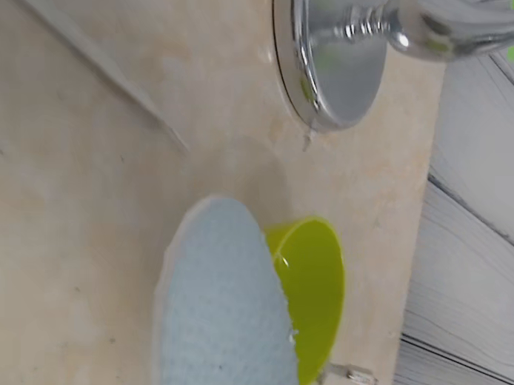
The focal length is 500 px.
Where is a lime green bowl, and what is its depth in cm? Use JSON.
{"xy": [304, 242], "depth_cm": 35.2}
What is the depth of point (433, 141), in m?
0.685
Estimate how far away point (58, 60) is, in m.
0.216
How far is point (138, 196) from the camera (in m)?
0.266
